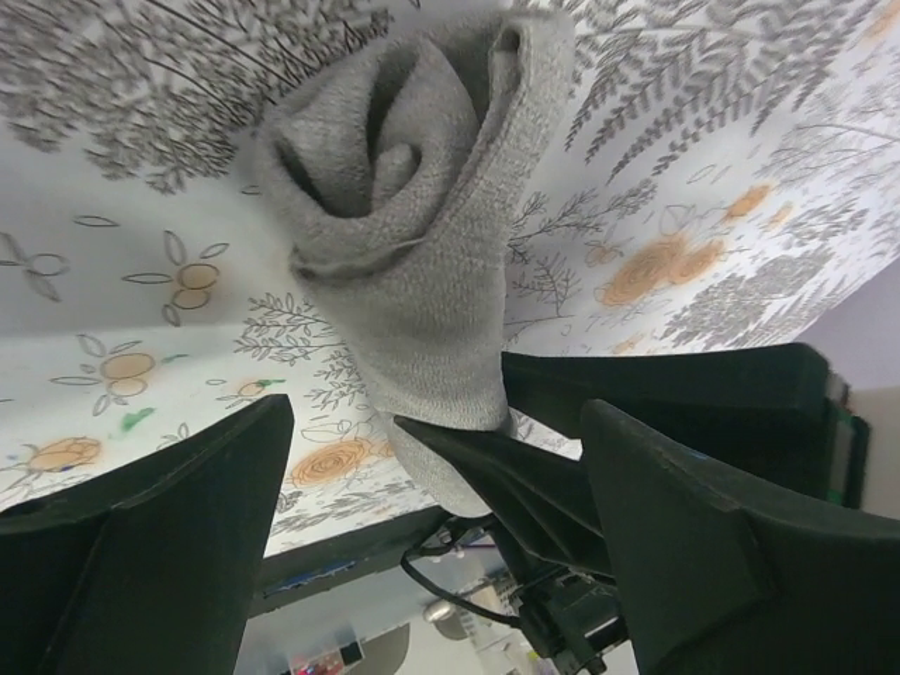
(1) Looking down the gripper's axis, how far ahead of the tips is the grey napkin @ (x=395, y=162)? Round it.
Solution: About 2 cm
